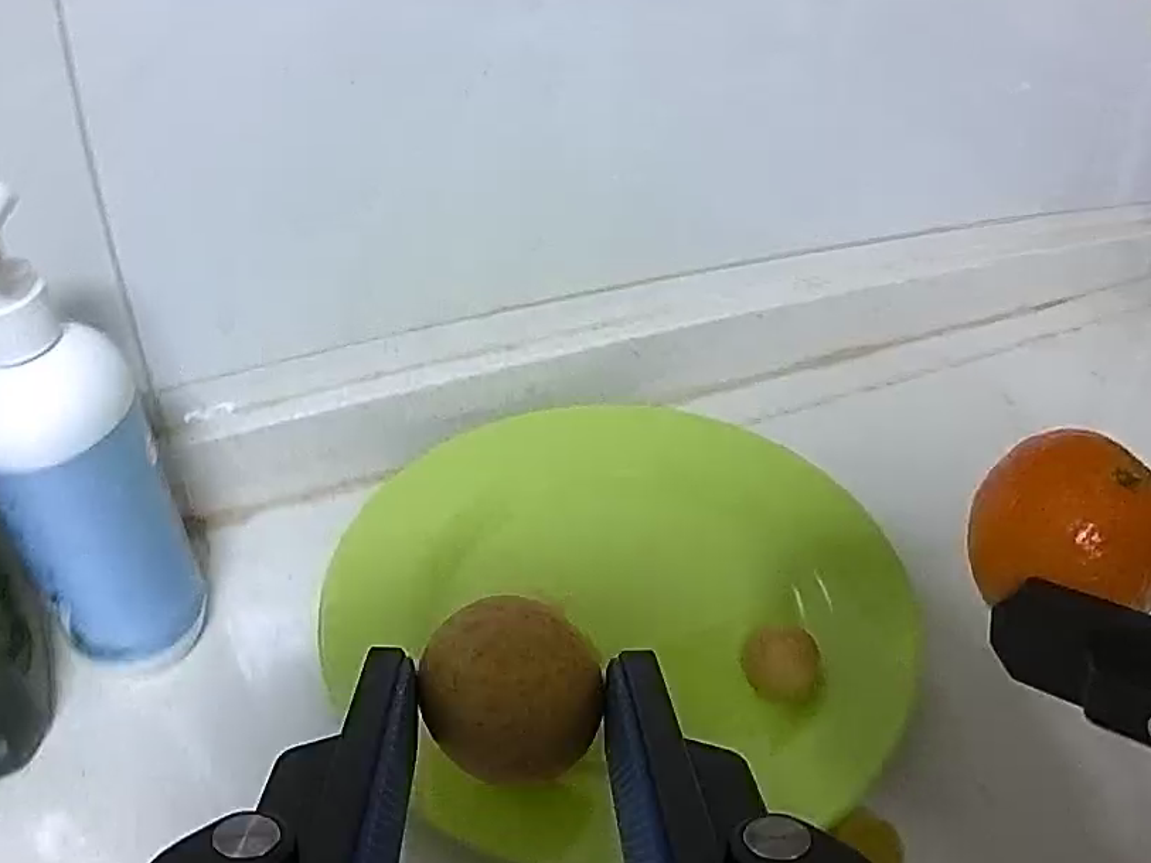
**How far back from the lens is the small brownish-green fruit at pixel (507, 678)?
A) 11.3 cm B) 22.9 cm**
A) 11.3 cm

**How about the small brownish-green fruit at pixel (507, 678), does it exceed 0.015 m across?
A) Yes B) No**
A) Yes

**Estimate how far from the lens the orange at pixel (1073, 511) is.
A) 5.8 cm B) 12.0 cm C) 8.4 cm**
B) 12.0 cm

